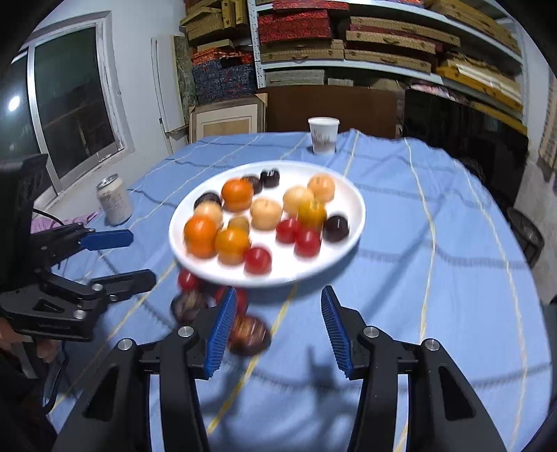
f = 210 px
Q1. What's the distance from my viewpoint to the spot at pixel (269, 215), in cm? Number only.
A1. 25.8

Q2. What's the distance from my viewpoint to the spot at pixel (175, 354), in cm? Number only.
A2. 6.1

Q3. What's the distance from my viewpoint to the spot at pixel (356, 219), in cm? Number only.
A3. 24.4

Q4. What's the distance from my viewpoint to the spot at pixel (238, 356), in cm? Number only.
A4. 16.4

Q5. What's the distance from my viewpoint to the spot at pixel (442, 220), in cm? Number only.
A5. 24.1

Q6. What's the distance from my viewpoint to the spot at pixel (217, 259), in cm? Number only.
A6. 24.2

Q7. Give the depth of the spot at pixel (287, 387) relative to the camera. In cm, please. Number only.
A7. 14.0

